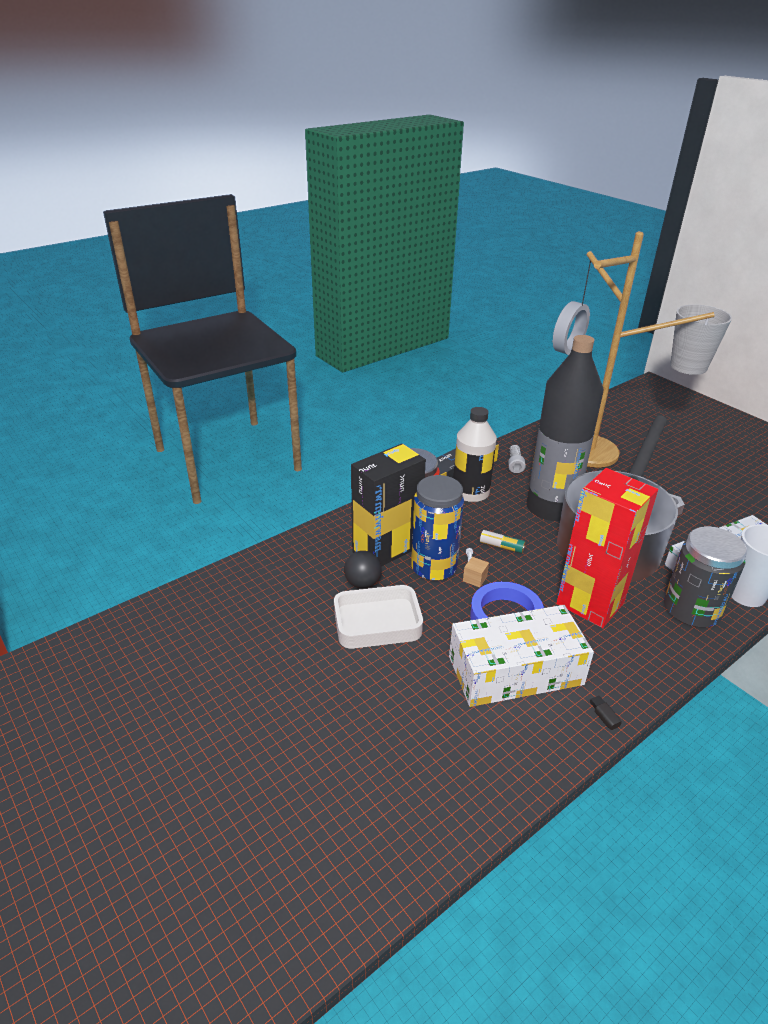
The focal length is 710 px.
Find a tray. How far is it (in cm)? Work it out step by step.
Location: (377, 616)
Opposite edges: (336, 621), (420, 611)
Apparent size = √((420 - 336)² + (621 - 611)²) = 85 px
True size ≈ 12.2 cm
Distance from the camera = focal length × true size / apparent size = 710 × 12.2 / 85 = 101.9 cm
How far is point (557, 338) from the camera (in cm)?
132.9
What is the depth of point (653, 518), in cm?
116.7
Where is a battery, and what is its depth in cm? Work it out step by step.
Location: (502, 541)
Opposite edges: (481, 535), (524, 547)
Apparent size = √((524 - 481)² + (547 - 535)²) = 45 px
True size ≈ 7.0 cm
Distance from the camera = focal length × true size / apparent size = 710 × 7.0 / 45 = 110.4 cm
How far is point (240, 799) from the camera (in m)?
0.804
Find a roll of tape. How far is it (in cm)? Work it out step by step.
Location: (565, 324)
Opposite edges: (562, 352), (579, 303)
Apparent size = √((579 - 562)² + (352 - 303)²) = 52 px
True size ≈ 9.2 cm
Distance from the camera = focal length × true size / apparent size = 710 × 9.2 / 52 = 125.6 cm
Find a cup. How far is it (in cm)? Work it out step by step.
Location: (697, 338)
Opposite edges: (697, 374), (705, 305)
Apparent size = √((705 - 697)² + (374 - 305)²) = 69 px
True size ≈ 12.6 cm
Distance from the camera = focal length × true size / apparent size = 710 × 12.6 / 69 = 129.7 cm
